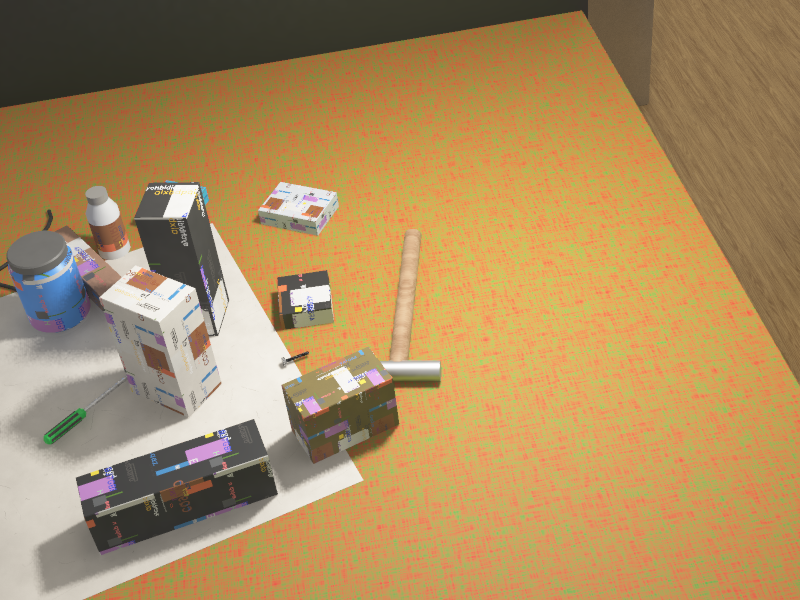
1. the box at (183, 244) or the spot at pixel (13, 50) nearer to camera
box at (183, 244)
2. Camera distance of the screwdriver at (75, 417)? Report lengths in cm. Leave out the unit.
153
3. I want to know how far the spot at pixel (427, 362) is from the camera. Report lengths in cm. Leave out the unit.
152
4. Can you tell how far the spot at pixel (97, 403) is from the camera? Report lengths in cm. Leave out the unit.
156
5. What's the as-the-crow-flies distance from the spot at pixel (390, 360) to the screwdriver at (75, 417)? Report lengths in cm. Leave out the unit.
41
